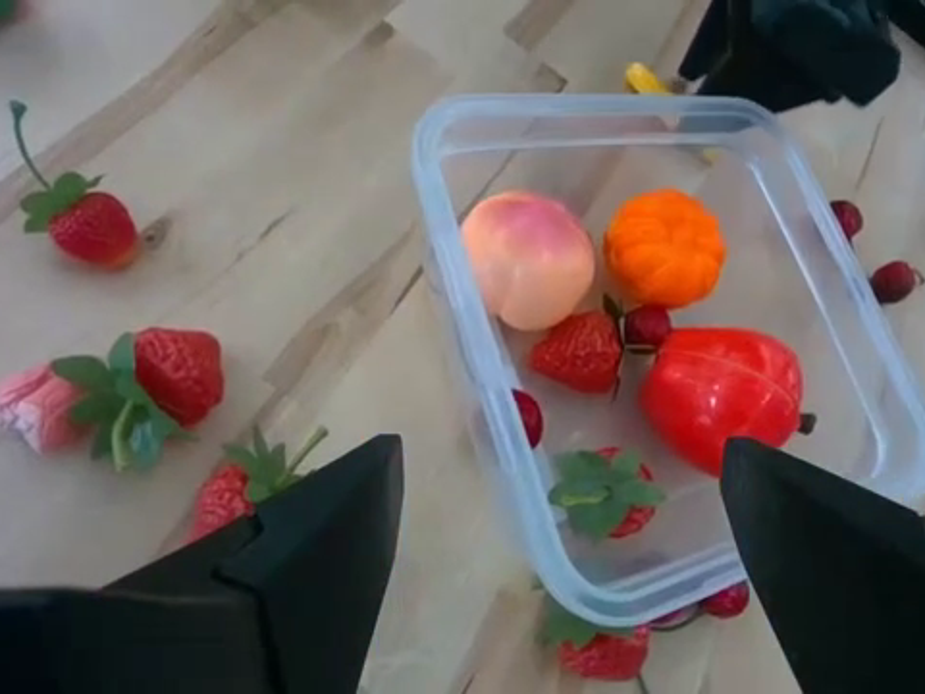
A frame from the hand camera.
Operator: The arm must reach the large red fruit at pixel <723, 382>, starting from the strawberry at pixel <85, 220>; which direction across the image is that, right or left?
Robot: Right
Operator: If something were placed exactly halfway between the large red fruit at pixel <723, 382> and the strawberry at pixel <85, 220>, would it appear to the right of the large red fruit at pixel <723, 382>?
Robot: No
